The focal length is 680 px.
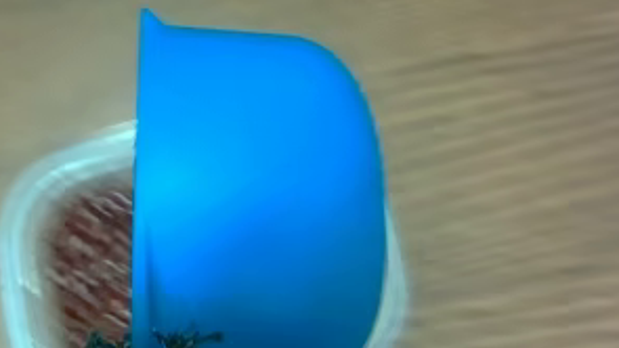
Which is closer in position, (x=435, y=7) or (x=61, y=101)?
(x=61, y=101)

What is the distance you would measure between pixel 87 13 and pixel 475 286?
0.25m

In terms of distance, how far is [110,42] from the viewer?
36.2cm

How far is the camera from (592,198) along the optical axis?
378 millimetres

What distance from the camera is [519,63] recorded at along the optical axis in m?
0.39

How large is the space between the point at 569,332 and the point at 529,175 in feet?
0.25

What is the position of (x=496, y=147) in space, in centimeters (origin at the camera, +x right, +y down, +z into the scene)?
(9.3, -1.4, 37.7)

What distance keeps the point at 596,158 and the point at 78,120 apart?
0.27 metres

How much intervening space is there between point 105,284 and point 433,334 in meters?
0.16

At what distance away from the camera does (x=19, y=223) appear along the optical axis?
266mm

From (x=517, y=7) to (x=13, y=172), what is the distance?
0.29m

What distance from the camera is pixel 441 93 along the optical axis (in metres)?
0.38

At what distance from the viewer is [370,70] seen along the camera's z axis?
378mm

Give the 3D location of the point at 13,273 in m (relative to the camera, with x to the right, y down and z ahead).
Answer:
(-0.119, 0.041, 0.261)

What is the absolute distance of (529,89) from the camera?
386 mm

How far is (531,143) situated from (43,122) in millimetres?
256

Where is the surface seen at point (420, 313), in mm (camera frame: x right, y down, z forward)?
(51, 67, 355)

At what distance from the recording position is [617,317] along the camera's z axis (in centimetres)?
36.7

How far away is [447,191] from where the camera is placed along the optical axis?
0.37 meters
